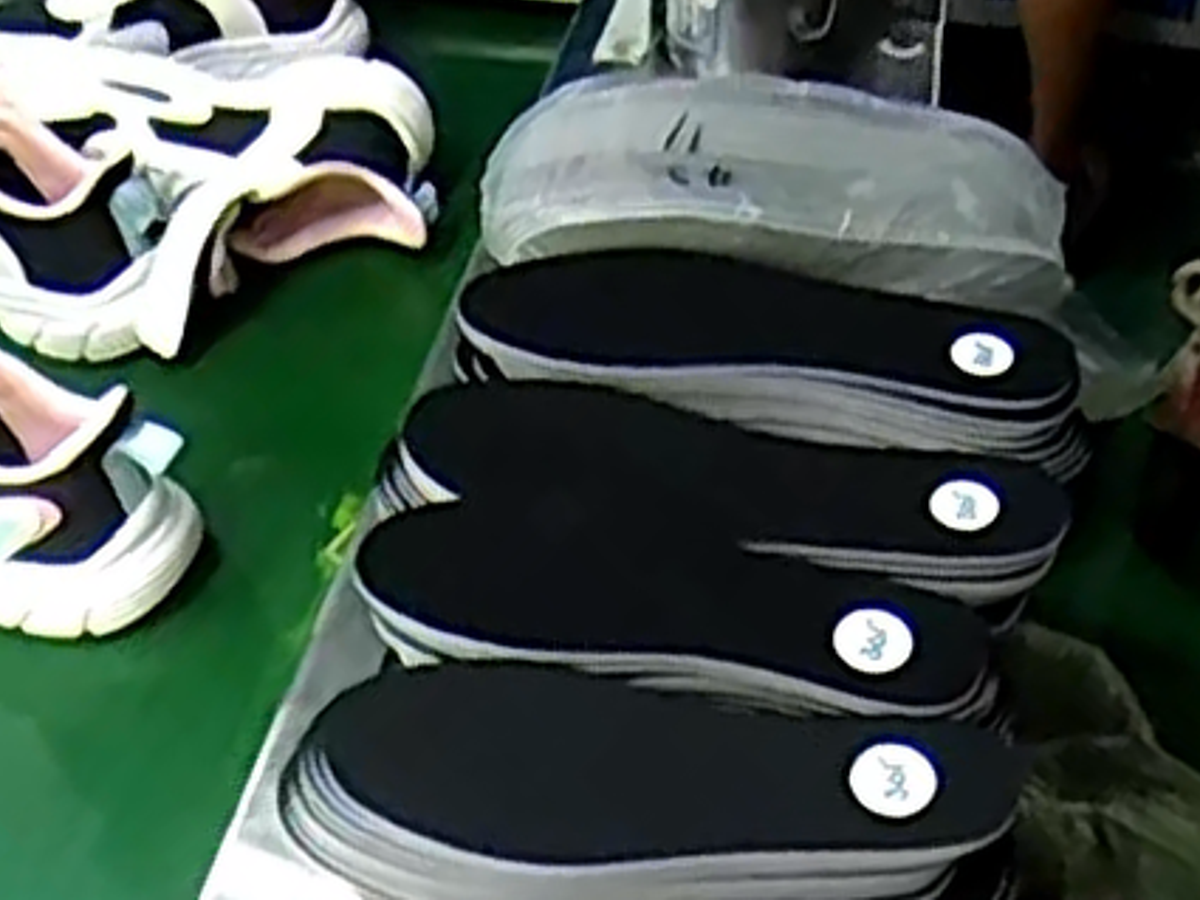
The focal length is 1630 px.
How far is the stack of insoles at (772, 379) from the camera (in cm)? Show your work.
Endpoints: (456, 308), (1089, 422)
Actual span ≈ 28.8 cm
Apparent span = √((1089 − 456)² + (422 − 308)²) = 643 px
Distance from the camera = focal length × actual span ÷ apparent span = 1630 × 28.8 ÷ 643 = 73.0 cm
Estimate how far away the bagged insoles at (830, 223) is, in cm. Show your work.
Endpoints: (480, 196), (1162, 373)
Actual span ≈ 34.6 cm
Apparent span = √((1162 − 480)² + (373 − 196)²) = 705 px
Distance from the camera = focal length × actual span ÷ apparent span = 1630 × 34.6 ÷ 705 = 80.0 cm
